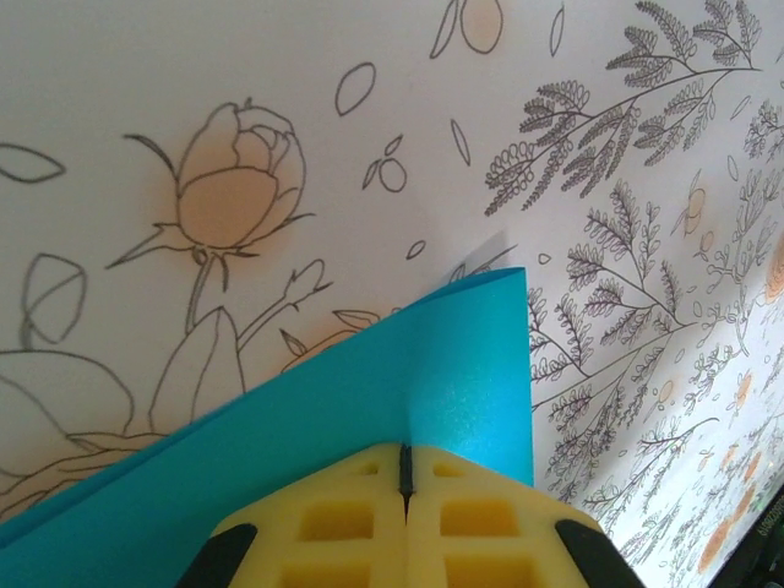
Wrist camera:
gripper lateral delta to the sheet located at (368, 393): left 0.7 centimeters
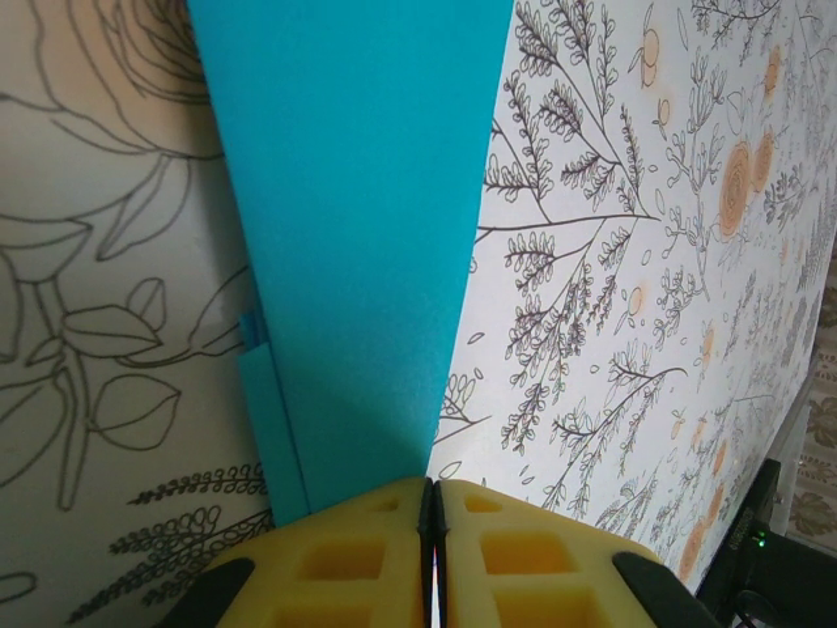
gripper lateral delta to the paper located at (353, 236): left 1.1 centimeters
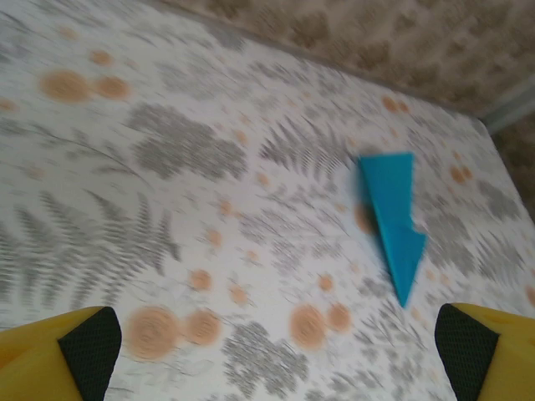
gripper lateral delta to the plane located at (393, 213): right 15.5 centimeters
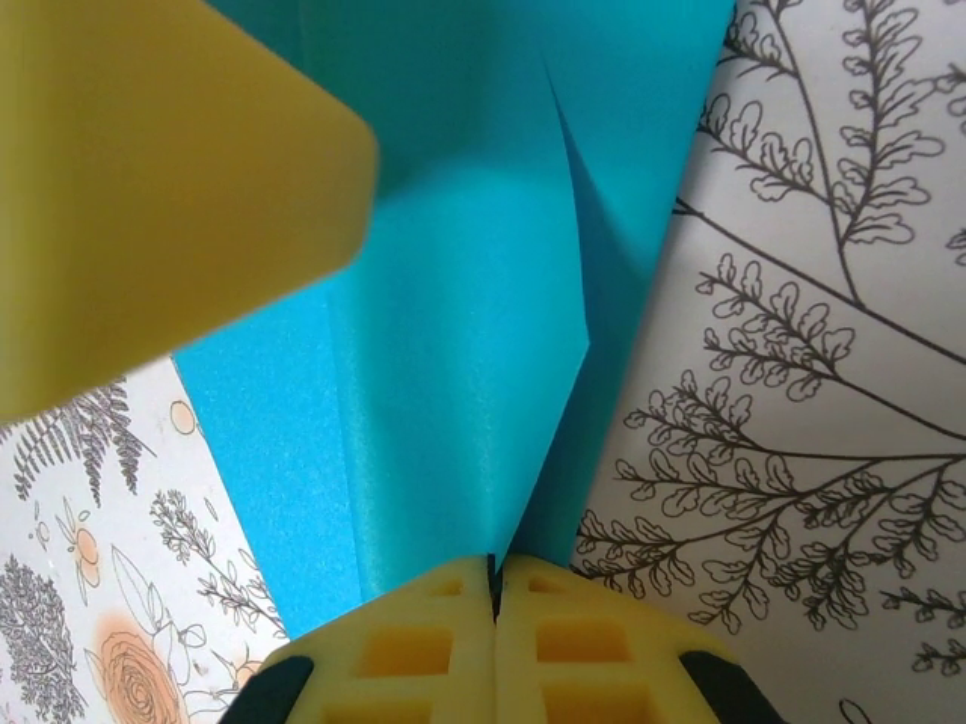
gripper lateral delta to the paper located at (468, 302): left 0.4 centimeters
